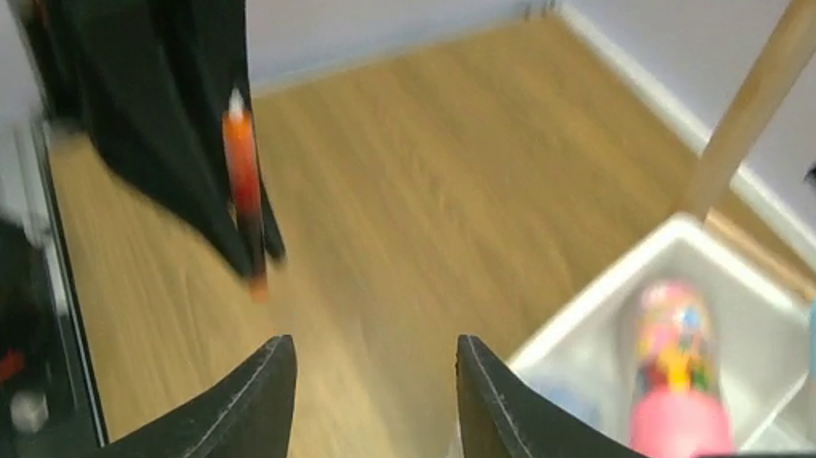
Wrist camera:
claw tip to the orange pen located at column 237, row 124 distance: 97 mm
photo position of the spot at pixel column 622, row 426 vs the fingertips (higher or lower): lower
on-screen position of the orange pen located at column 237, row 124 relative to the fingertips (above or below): above
